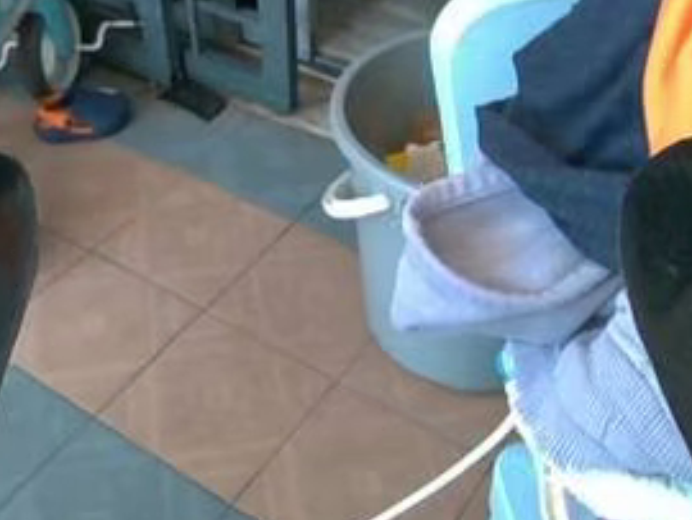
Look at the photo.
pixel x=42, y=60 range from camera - 143 centimetres
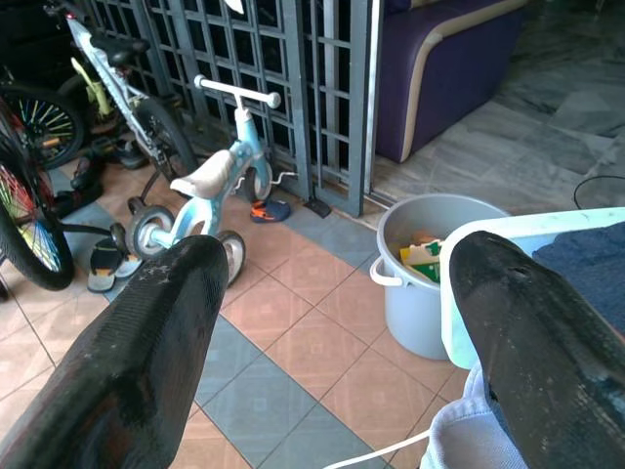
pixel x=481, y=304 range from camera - 9 centimetres
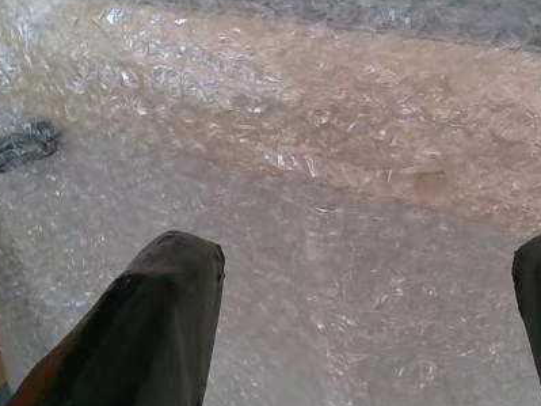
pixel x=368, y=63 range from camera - 17 centimetres
